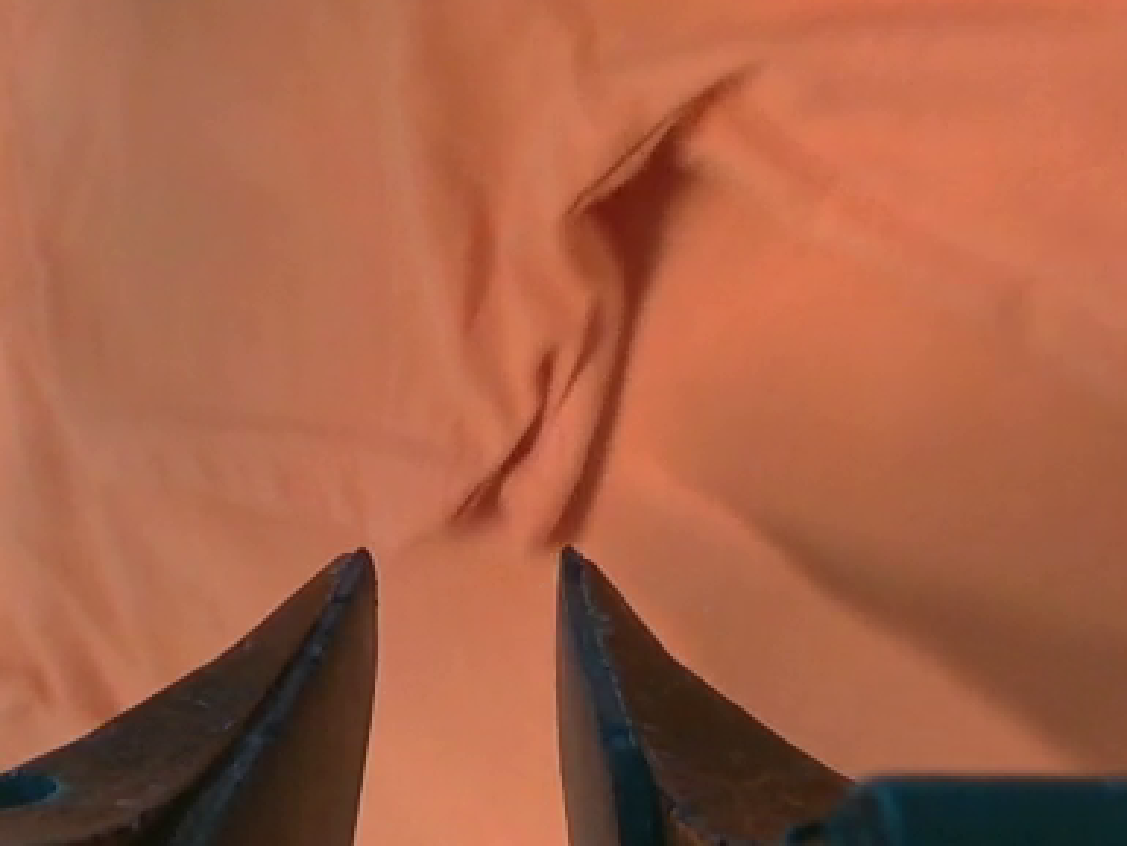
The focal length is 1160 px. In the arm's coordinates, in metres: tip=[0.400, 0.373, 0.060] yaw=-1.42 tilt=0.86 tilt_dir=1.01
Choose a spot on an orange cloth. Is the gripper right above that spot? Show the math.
Orange cloth: at (821, 182)
Spot straight below the gripper: (635, 497)
Gap right in the image ≈ 0.026 m
Gap up in the image ≈ 0.050 m
Image right, in the arm's axes = (cos(yaw), sin(yaw)) = (cos(-1.42), sin(-1.42)) = (0.150, -0.989)
Image up, in the arm's axes = (-sin(yaw), cos(yaw)) = (0.989, 0.150)
Move = gap right × image right + gap up × image up = 0.026 × (0.150, -0.989) + 0.050 × (0.989, 0.150) = (0.053, -0.018) m
New position = tip + move = (0.400, 0.373) + (0.053, -0.018) = (0.453, 0.355) m
Distance to move = √(0.053² + (-0.018)²) = 0.056 m
Lined up (within 0.02 m)? 0.056 ≥ 0.02, so no
